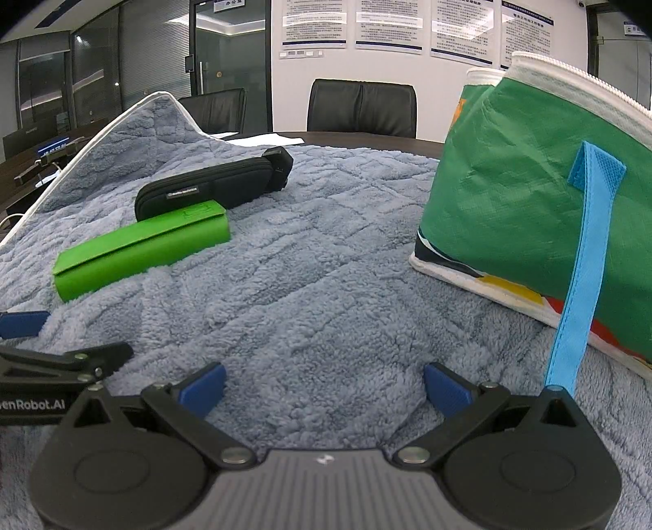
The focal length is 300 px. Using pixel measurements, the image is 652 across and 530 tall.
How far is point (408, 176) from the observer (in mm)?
383

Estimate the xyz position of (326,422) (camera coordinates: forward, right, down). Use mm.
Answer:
(115, 1, 52)

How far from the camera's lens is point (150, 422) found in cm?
7.5

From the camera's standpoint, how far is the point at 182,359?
13.8cm

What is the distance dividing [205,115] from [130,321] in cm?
180.0

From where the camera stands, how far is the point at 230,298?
17.7 cm

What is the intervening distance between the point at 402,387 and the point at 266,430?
6.1cm

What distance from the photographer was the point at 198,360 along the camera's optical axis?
13.8cm

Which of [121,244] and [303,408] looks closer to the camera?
[303,408]

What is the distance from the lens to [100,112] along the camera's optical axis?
2.512m

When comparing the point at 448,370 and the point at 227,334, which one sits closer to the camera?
the point at 448,370

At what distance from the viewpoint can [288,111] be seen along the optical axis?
2.635 metres

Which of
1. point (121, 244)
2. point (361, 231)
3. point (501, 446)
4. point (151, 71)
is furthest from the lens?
point (151, 71)

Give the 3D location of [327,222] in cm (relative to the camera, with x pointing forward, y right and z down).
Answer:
(25.9, 0.4, -6.2)

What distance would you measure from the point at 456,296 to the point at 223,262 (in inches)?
6.28

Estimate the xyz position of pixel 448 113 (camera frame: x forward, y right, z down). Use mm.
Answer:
(2234, 1140, -1634)

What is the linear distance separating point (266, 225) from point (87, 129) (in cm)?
250.7

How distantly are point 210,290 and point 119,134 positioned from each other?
16.83 inches

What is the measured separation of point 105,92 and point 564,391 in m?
4.496

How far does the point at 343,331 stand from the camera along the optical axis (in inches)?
6.04

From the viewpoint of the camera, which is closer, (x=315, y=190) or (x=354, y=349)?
(x=354, y=349)

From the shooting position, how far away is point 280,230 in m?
0.247

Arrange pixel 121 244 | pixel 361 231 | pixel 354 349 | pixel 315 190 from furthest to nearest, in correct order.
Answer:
pixel 315 190 > pixel 361 231 > pixel 121 244 > pixel 354 349
